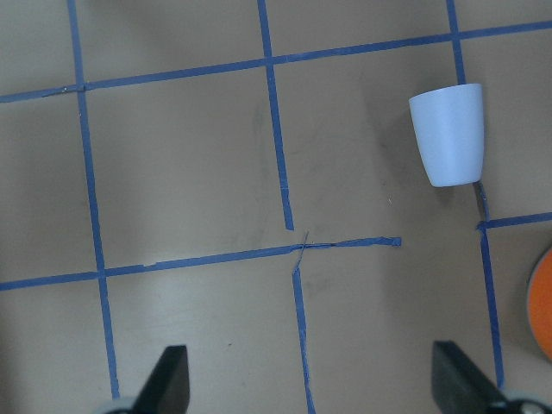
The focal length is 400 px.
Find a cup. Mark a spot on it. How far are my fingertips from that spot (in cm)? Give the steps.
Where the fingertips would meet: pixel (307, 352), depth ≈ 16.0 cm
Cup: pixel (447, 114), depth ≈ 43.4 cm
Ahead = object depth − fingertip depth = 43.4 − 16.0 = 27.4 cm
Right of the fingertips ≈ 17.2 cm
Down from the fingertips ≈ -16.0 cm
Distance = √(ahead² + right² + down²) = √(27.4² + 17.2² + (-16.0)²) = 36.1 cm
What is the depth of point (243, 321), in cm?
50.2
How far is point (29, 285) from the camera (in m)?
0.51
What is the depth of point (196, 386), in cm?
50.3
